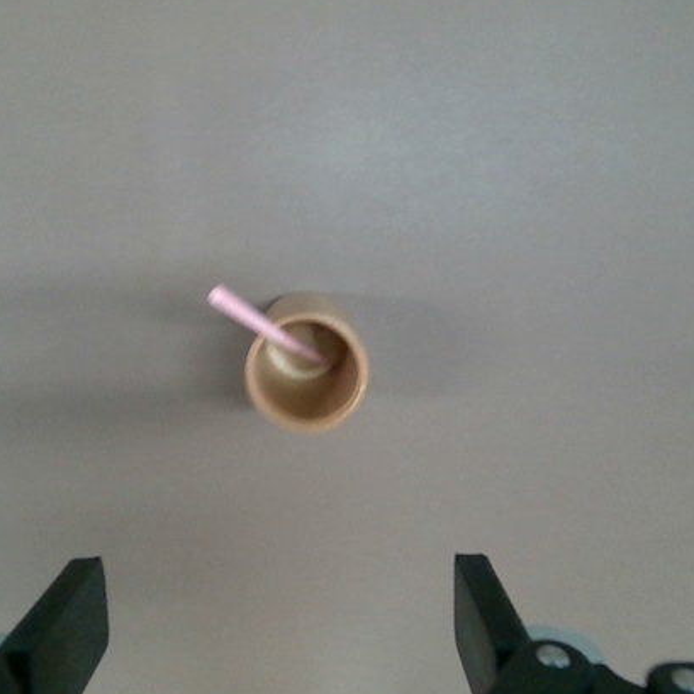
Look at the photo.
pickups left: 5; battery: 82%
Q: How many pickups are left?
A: 5 pickups
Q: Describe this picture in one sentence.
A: A tan cup with a pink stick leaning in it stands on a plain grey surface, with two dark gripper fingers at the bottom of the view.
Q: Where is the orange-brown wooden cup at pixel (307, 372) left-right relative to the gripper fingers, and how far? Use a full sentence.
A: The sideways correction needed to align the end effector with the orange-brown wooden cup at pixel (307, 372) is 0.002 metres to the right.
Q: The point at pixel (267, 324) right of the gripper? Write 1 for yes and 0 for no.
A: 0
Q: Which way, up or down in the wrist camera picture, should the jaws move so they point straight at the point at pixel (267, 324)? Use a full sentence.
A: In image space, the end effector points at the point at pixel (267, 324) after moving up.
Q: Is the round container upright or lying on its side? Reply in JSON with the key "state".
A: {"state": "upright"}
